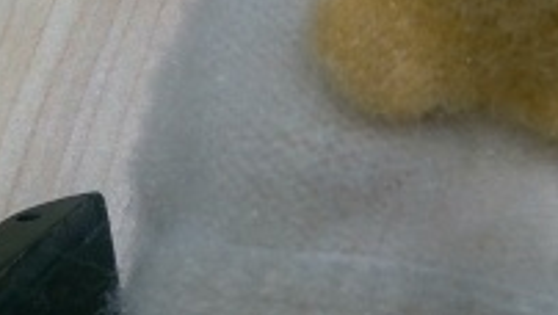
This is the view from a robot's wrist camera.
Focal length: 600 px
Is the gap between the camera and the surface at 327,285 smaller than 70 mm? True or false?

True.

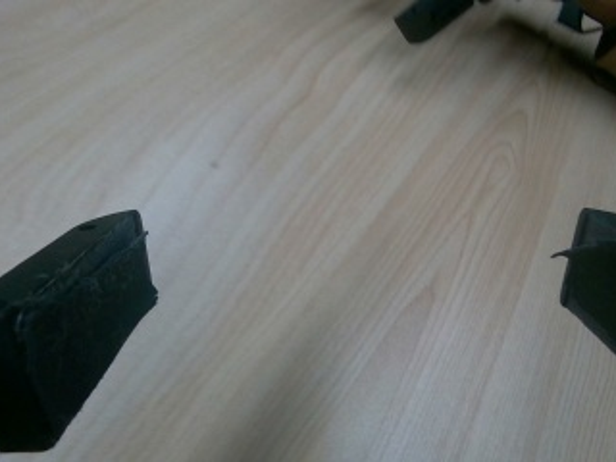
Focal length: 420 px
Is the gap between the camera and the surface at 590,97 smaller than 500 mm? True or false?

True.

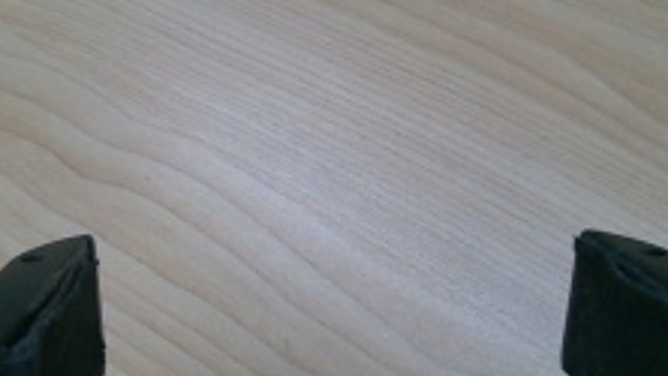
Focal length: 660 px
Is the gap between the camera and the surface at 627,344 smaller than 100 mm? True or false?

True.

